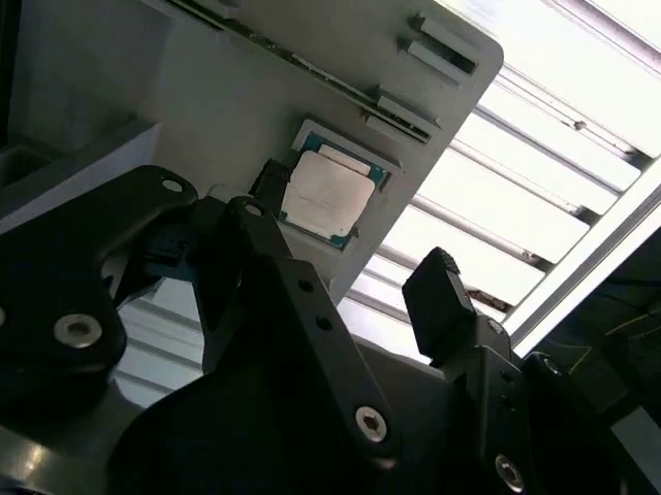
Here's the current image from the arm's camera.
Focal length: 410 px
Determine whether point (496,422) or point (511,118) is closer to the camera.
Answer:
Point (496,422).
How much more depth does point (639,44) have than point (118,184)? [inches]
Answer:
4.1 inches.
What's the z-distance of point (332,191) from the camera? [inches]
Answer:
8.6 inches.
Tell me the distance from the viewpoint to point (304,165). [inches]
Answer:
8.4 inches.
Would point (499,306) be more than 8.7 inches from the camera in this shot? (Y/N)
Answer:
Y.
In the actual world, point (496,422) is how far from point (499,306)? [inches]
Answer:
8.9 inches.
